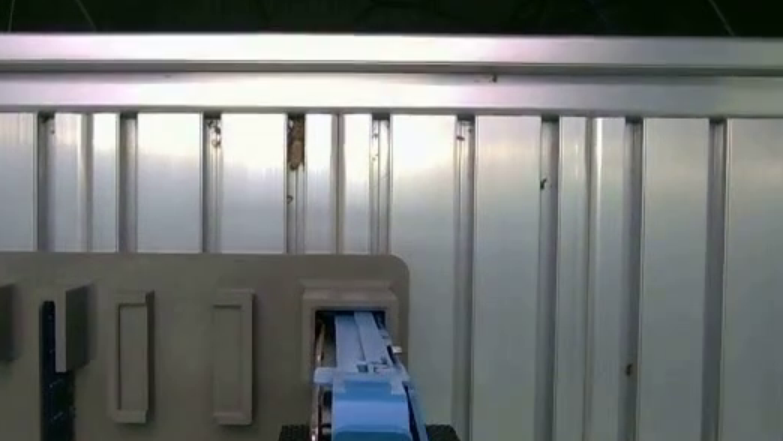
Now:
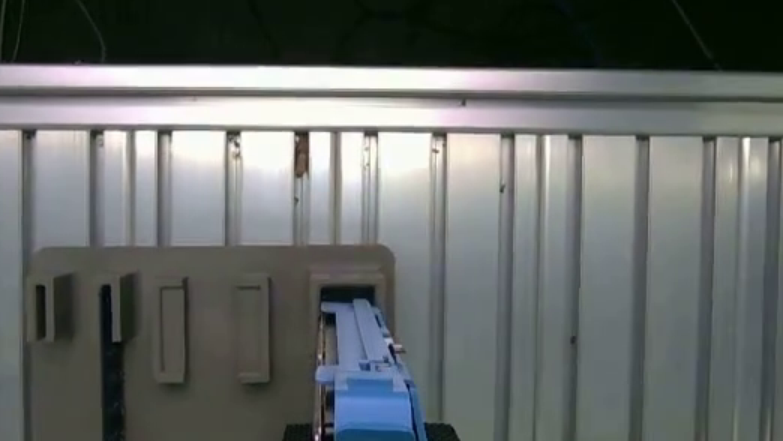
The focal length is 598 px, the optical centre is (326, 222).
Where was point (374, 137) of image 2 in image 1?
[384, 121]
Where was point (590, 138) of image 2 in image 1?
[652, 122]
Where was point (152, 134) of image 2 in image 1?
[113, 117]
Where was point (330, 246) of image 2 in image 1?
[331, 256]
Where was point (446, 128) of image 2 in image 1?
[473, 109]
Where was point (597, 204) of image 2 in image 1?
[661, 201]
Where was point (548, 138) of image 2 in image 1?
[600, 122]
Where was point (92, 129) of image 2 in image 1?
[40, 112]
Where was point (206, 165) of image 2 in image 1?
[179, 156]
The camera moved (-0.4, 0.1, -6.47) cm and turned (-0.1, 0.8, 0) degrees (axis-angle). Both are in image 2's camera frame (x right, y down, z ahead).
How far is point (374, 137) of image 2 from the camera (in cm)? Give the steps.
Match in image 1: (384, 121)
Lens distortion: small
Corrected for the turn = (384, 121) rotated by (0.1, -0.8, 0) degrees = (376, 120)
Parallax in y = 120 - 137 = -17 px
Pixels from centre = 120 - 222 = -102 px
Depth = (focal length × move down - pixels from centre × move ahead) / parallax = (598 × 0.1 - (-102) × (-6.47)) / (-17) = (59.8 - 659.94) / (-17) = -600.14 / (-17) = 35.3 cm
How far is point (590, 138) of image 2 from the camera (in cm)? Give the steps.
Match in image 1: (652, 122)
Lens distortion: small
Corrected for the turn = (652, 122) rotated by (0.1, -0.8, 0) degrees = (641, 122)
Parallax in x = 641 - 590 = 51 px
Pixels from centre = 641 - 326 = 315 px
Depth = (focal length × move right - pixels from centre × move ahead) / parallax = (598 × (-0.4) - 315 × (-6.47)) / 51 = (-239.2 - (-2038.05)) / 51 = 1798.85 / 51 = 35.3 cm
